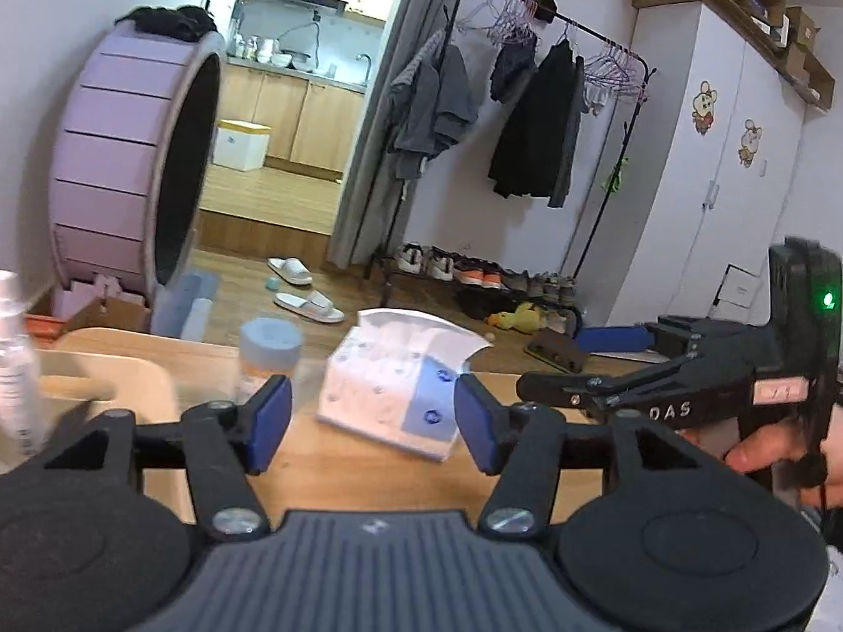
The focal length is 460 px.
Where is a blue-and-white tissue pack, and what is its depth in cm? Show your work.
Location: (394, 369)
Edge pixels: (378, 439), (422, 313)
Size in pixels = sqrt((422 - 378)**2 + (439 - 313)**2) = 133 px
Actual size ~ 11.2 cm
Distance = focal length * actual size / size in pixels = 460 * 11.2 / 133 = 38.7 cm
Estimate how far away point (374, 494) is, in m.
0.31
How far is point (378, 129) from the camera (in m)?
1.87
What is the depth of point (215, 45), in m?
1.08
